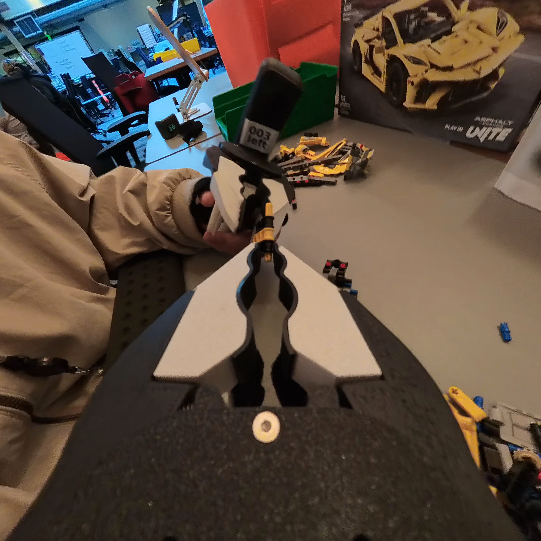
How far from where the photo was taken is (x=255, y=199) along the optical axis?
0.23 metres

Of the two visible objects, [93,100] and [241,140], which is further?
[93,100]

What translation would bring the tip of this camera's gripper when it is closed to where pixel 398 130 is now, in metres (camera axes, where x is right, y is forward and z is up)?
(0.266, 0.321, 0.277)

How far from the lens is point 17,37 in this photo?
4.13m

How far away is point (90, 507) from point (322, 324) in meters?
0.07

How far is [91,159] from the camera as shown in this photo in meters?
1.05

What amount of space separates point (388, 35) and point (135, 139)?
3.255 ft

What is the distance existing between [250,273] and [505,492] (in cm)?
20.3

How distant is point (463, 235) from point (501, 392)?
6.83 inches

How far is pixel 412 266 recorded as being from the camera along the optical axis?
0.26m

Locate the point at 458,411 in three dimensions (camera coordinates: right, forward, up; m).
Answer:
(0.142, 0.171, -0.106)

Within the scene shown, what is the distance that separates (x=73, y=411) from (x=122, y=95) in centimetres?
333.9

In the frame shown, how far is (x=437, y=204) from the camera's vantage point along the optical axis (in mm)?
312

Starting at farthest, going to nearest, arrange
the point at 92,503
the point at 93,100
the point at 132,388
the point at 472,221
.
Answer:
the point at 93,100 → the point at 472,221 → the point at 132,388 → the point at 92,503

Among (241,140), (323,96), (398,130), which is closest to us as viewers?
(241,140)

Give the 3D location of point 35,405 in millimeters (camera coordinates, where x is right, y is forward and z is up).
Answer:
(-234, 226, -134)

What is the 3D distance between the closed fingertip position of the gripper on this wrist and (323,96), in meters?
0.57

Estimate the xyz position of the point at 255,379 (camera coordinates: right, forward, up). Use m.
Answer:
(-0.015, 0.223, -0.107)

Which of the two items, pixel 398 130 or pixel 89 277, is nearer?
pixel 89 277

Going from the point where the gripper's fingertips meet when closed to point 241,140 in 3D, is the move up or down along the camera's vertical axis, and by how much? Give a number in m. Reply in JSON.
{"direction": "up", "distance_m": 0.134}

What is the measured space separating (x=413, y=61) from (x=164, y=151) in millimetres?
717

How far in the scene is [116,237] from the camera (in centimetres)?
34.8

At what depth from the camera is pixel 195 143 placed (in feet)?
2.44

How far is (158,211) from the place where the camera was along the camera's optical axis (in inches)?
12.70

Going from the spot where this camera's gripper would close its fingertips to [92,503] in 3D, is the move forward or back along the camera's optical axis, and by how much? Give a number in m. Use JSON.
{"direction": "back", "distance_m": 0.113}

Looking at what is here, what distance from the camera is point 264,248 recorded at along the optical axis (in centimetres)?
14.2
